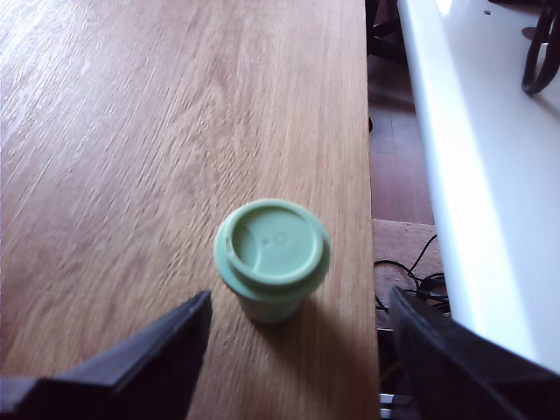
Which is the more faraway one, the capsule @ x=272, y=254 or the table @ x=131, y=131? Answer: The table.
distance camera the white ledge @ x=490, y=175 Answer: 19.3cm.
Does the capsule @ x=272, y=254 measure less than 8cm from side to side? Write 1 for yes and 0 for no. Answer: 1
